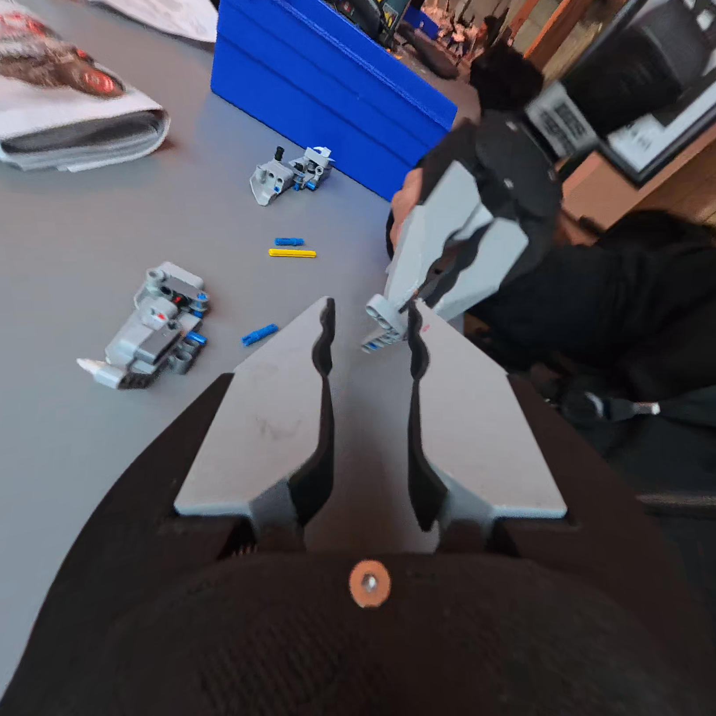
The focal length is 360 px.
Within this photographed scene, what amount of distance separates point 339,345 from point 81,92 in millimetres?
217

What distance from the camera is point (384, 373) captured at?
24.2cm

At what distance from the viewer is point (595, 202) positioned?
13.969ft

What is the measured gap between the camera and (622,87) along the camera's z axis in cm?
15.4

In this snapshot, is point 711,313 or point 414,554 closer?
point 414,554

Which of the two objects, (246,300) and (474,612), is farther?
(246,300)

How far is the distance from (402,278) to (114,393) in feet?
0.446

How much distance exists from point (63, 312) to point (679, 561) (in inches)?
13.43

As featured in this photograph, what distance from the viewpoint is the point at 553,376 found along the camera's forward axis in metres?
0.346

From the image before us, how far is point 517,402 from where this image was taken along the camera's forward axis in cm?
8.5

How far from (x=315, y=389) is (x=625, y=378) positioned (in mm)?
312

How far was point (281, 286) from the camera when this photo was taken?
242mm

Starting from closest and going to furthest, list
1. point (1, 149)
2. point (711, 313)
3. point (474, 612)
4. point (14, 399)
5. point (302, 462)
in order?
1. point (474, 612)
2. point (302, 462)
3. point (14, 399)
4. point (1, 149)
5. point (711, 313)

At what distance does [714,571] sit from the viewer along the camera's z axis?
7.48 inches

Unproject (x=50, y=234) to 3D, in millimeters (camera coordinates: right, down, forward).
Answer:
(-152, -62, 180)

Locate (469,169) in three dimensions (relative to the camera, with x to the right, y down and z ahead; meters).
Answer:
(0.063, -0.107, 0.192)

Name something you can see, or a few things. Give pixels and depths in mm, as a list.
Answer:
- grey beam [387, 323]: 165 mm

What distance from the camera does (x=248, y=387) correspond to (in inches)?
3.60
